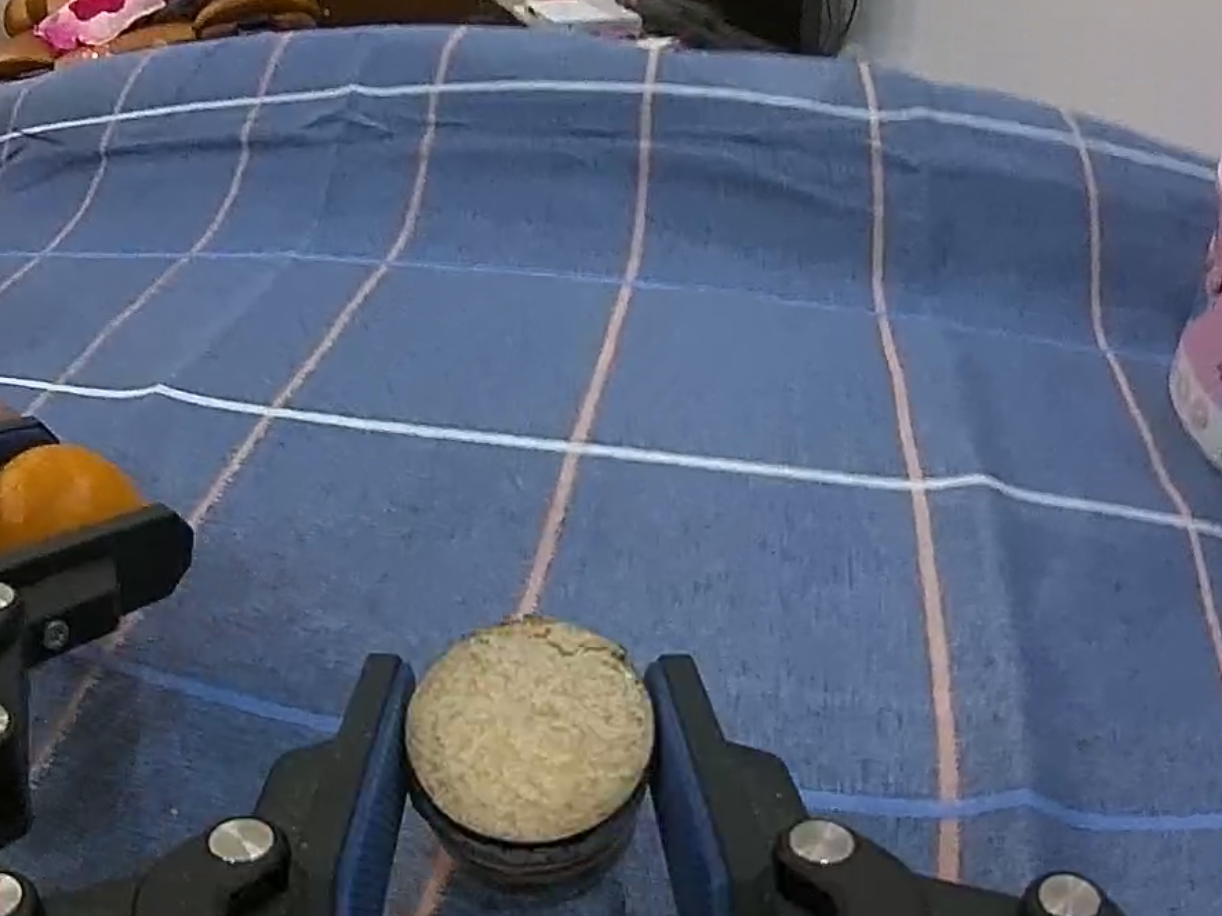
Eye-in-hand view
**How broad is the round slice? Report lengths in meters.**
0.03

**How far away does the round slice sit from the point where this was shot? Report lengths in meters.**
0.10

